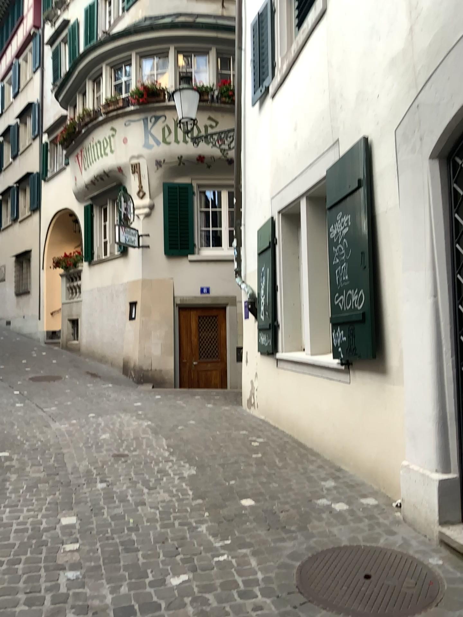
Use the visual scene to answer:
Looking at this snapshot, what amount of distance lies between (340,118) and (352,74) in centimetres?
36

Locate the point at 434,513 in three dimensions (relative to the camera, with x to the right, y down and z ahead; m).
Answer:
(1.16, 1.21, 2.94)

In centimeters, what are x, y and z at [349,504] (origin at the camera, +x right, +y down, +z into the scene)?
(83, 140, 358)

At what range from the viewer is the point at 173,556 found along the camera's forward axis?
9.43 feet

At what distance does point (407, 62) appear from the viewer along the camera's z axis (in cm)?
326

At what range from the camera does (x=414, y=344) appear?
10.4ft

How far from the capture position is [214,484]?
4.02 m

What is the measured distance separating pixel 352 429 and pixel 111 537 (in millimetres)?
2111

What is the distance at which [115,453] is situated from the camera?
486 centimetres

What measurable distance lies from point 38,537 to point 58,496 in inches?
27.8

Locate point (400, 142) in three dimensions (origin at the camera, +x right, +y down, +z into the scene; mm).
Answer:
(1112, -1045, 3371)

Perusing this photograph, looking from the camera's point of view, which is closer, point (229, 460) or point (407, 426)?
point (407, 426)

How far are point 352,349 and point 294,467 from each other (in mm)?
1170

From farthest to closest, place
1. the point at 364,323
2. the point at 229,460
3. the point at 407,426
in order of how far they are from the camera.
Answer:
1. the point at 229,460
2. the point at 364,323
3. the point at 407,426

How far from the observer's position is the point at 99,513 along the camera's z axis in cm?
348

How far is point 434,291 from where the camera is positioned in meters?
3.01

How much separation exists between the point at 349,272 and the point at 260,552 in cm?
219

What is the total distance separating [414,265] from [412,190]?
47 cm

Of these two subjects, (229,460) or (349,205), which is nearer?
(349,205)

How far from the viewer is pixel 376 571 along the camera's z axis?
2668mm

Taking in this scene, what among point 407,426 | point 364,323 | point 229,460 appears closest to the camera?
point 407,426

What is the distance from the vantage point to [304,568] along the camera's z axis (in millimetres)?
2742
